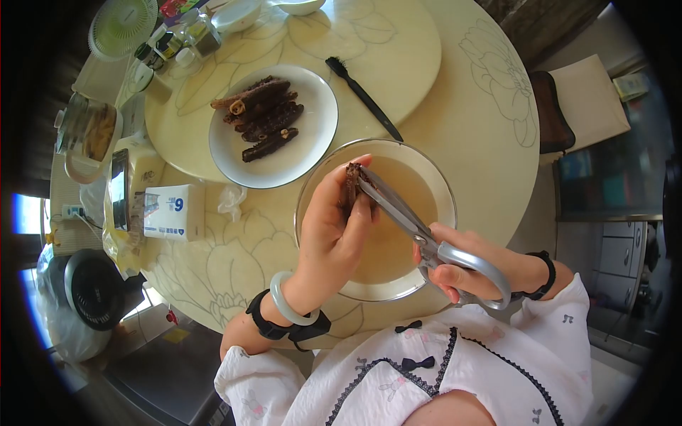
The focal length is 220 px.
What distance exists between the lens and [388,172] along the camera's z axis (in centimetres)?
29.7

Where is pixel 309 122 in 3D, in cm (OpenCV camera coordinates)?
(-5.6, -12.3, 28.9)

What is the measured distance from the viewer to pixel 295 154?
283 millimetres

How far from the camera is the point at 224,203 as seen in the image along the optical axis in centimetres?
31.5

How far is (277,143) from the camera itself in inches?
10.63

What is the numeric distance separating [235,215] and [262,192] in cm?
5.9

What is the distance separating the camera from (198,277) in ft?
1.066

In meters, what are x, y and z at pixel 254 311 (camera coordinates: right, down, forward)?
(-0.114, 0.123, 0.224)

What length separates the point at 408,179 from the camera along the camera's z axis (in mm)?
296

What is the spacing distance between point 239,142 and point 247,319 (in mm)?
247

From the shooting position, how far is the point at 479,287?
160 millimetres

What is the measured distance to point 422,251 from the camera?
0.662 ft

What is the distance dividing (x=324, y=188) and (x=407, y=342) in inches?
8.87

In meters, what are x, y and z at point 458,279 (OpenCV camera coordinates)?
(0.094, 0.061, 0.164)

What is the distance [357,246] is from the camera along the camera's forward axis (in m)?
0.182

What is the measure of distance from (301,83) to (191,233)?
0.292 metres
